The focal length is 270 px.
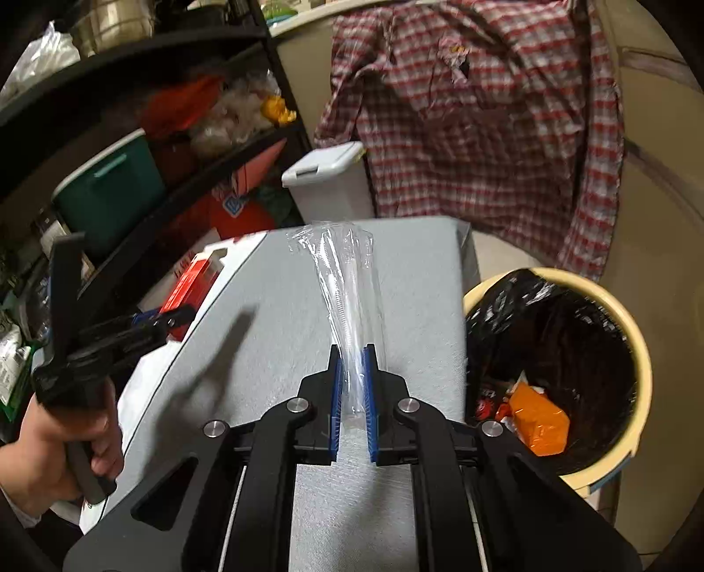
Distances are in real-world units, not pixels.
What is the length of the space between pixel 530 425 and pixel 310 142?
0.98 meters

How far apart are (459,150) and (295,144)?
53.6cm

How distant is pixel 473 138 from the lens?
23.94 inches

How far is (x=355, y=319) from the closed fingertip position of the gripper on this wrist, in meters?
0.03

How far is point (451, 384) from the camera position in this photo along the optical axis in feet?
0.70

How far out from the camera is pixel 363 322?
147 millimetres

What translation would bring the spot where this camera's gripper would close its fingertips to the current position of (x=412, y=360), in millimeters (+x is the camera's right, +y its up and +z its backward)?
(56, -31, -115)

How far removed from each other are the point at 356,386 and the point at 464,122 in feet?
2.44

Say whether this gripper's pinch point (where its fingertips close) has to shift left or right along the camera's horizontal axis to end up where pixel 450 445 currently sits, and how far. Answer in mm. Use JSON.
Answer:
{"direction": "right", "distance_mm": 24}

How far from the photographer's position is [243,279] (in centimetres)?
42.1

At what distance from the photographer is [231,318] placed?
359 mm

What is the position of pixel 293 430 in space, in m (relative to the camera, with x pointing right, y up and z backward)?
(-0.017, -0.041, -0.069)

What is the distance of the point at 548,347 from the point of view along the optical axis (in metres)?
0.33

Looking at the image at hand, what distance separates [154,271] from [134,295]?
7.0 cm

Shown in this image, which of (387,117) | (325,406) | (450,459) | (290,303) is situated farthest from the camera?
(387,117)

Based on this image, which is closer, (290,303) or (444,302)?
(444,302)

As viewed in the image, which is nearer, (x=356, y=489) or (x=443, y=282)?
(x=356, y=489)

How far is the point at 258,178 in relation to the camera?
70.4 centimetres

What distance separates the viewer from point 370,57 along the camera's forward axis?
554 mm

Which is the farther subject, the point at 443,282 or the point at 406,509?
the point at 443,282

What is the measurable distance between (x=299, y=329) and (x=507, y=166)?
2.240 feet

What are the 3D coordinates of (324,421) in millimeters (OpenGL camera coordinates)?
(-8, -39, -73)

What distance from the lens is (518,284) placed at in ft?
0.86

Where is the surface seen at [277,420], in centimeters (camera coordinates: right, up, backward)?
(-2.1, -3.8, -6.9)

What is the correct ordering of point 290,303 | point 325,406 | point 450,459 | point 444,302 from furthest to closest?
point 290,303, point 444,302, point 325,406, point 450,459

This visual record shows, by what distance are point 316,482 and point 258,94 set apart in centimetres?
100.0

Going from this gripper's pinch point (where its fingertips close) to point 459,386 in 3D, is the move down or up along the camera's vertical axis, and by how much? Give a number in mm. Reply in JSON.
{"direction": "down", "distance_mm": 48}
